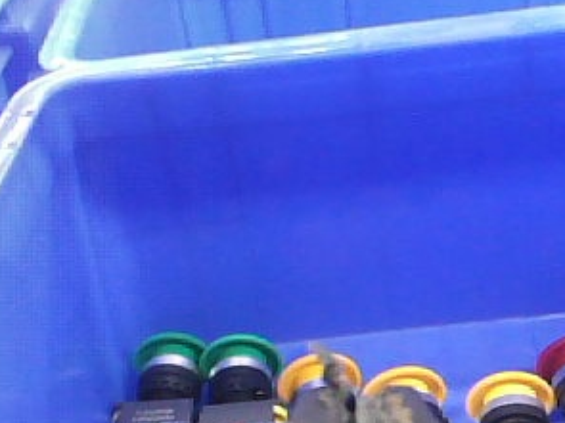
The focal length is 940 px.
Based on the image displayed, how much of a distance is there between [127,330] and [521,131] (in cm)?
20.2

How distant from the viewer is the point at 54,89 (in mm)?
399

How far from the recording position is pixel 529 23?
39.0 cm

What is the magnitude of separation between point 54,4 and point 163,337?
9.59 inches

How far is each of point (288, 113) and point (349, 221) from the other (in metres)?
0.061

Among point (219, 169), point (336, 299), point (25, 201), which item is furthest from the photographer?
point (336, 299)

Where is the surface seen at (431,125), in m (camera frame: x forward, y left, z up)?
(0.408, -0.065, 0.038)

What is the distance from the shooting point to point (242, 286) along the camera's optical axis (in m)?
0.452

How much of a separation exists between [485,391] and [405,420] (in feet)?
1.014

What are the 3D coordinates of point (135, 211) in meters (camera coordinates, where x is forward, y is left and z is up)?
(0.428, 0.066, 0.000)

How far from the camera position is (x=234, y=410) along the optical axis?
1.327 feet

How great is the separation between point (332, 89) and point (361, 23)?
315 mm

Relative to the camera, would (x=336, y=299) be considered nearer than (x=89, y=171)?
No

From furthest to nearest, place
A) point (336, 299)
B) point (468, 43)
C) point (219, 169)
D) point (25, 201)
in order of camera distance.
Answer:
point (336, 299)
point (219, 169)
point (468, 43)
point (25, 201)

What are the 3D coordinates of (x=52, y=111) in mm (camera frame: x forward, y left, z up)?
(394, 93, 40)

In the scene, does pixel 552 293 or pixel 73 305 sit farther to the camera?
pixel 552 293

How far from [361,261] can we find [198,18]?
0.319m

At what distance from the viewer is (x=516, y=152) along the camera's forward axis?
16.35 inches

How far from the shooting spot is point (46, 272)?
0.367 meters

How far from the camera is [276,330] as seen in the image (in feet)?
1.531

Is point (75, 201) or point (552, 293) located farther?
point (552, 293)

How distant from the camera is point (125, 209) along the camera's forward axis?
0.427 metres

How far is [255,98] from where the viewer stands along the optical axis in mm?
402
